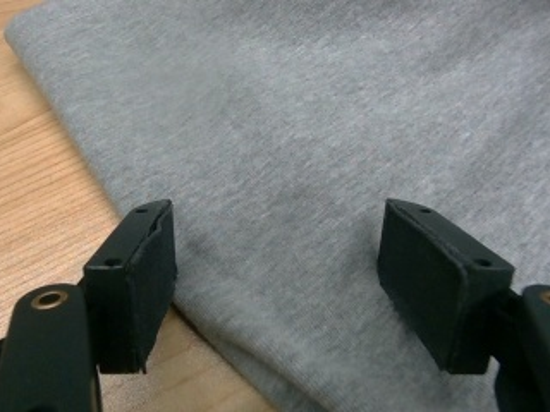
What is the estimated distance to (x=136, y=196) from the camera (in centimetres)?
10.0

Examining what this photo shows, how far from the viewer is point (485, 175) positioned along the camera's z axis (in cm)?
11.4

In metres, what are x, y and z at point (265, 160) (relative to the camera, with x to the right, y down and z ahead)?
(-0.003, -0.013, 0.111)

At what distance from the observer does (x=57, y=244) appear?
108mm

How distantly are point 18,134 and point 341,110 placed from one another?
0.385 ft

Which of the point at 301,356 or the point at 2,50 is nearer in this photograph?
the point at 301,356

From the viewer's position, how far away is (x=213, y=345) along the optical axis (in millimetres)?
87

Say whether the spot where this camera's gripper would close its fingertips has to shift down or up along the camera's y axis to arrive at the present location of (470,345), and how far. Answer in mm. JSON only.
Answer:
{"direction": "down", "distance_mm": 18}

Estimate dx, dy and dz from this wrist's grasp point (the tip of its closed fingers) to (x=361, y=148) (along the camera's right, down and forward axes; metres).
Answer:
(0.027, -0.025, 0.004)

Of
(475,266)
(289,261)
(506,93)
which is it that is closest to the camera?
(475,266)

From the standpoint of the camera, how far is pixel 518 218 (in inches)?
4.17

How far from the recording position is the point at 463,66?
0.154 metres

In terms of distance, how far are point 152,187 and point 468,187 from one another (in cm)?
8.9

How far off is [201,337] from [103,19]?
14.0 centimetres

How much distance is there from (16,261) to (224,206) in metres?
0.065

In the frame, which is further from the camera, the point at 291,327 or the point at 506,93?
the point at 506,93

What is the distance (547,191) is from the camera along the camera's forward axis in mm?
111

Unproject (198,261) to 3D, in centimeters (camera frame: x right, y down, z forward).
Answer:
(-1.9, 1.4, 9.2)

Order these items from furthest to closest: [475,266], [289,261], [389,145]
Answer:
1. [389,145]
2. [289,261]
3. [475,266]

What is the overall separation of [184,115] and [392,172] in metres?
0.068

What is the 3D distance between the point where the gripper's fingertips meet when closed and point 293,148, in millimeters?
26

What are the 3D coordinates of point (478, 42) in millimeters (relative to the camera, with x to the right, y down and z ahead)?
(85, -69, 165)

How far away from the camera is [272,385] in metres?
0.081

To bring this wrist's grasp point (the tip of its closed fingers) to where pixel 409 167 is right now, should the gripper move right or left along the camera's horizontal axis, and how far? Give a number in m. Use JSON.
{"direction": "right", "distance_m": 0.040}

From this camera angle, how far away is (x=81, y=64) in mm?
136

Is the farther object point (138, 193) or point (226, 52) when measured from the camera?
point (226, 52)

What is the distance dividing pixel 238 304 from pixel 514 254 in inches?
2.81
